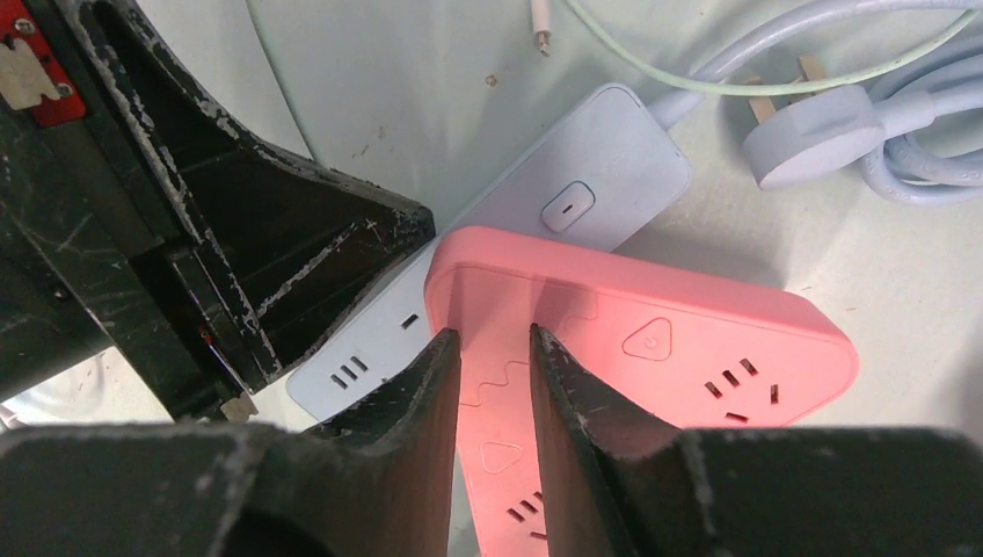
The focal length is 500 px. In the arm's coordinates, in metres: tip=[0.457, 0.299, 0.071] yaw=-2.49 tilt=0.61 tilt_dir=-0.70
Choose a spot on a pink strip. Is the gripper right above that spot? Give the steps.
Pink strip: pixel (694, 337)
Where the gripper would land: (495, 334)
Offset right in the picture ≈ 0.060 m
Offset up in the picture ≈ 0.000 m
Picture right, in the arm's axes = (cos(yaw), sin(yaw)) = (cos(-2.49), sin(-2.49)) = (-0.795, -0.606)
Picture up, in the arm's axes = (-sin(yaw), cos(yaw)) = (0.606, -0.795)
Move = offset right * picture right + offset up * picture up = 0.060 * (-0.795, -0.606) + 0.000 * (0.606, -0.795) = (-0.048, -0.036) m
New position = tip + move = (0.457, 0.299) + (-0.048, -0.036) = (0.409, 0.263) m
Distance to move = sqrt((-0.048)^2 + (-0.036)^2) = 0.060 m
Lined up (within 0.02 m)? 0.060 >= 0.02, so no
